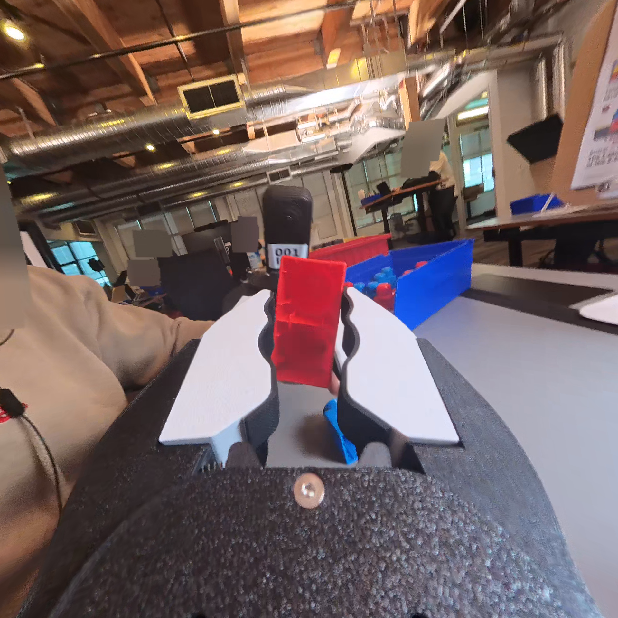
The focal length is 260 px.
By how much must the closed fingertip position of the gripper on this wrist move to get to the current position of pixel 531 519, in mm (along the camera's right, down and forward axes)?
(42, 48, -95)

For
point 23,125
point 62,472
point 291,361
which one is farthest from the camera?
point 23,125

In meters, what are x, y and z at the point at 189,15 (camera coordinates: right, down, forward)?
(-1.253, -3.080, 2.725)

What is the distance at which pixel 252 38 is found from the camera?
3260 millimetres

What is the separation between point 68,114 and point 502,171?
6.438 metres

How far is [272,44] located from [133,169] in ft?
10.835

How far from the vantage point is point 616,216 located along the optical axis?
4.011 feet

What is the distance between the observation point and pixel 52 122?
10.489 ft

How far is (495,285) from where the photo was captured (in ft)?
1.770

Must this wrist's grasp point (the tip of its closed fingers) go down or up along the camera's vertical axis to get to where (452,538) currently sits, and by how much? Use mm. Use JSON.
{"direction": "down", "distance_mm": 47}

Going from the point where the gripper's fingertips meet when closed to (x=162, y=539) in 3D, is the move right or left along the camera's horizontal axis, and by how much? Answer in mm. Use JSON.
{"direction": "left", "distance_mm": 24}

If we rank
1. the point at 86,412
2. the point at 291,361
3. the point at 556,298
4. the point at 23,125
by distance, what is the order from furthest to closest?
the point at 23,125 → the point at 556,298 → the point at 86,412 → the point at 291,361

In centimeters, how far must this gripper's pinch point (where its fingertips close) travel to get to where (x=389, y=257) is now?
60.6

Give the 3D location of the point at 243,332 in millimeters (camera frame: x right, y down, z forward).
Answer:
(-24, 9, 97)

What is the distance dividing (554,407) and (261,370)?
0.281m

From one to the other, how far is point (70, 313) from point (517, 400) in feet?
1.699

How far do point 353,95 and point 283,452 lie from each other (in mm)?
4642

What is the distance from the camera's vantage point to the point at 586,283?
0.440 metres

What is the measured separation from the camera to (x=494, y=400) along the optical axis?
252 mm

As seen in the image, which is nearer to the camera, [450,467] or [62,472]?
[450,467]

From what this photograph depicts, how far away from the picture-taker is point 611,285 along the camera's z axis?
40.9cm

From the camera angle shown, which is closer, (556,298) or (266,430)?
(266,430)

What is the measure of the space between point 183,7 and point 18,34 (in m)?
1.477

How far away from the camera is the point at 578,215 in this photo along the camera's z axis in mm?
1362

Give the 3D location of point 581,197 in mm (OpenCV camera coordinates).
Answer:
(350, -143, 333)

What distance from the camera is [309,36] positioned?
3.512 meters

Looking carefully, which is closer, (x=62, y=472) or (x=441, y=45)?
(x=62, y=472)
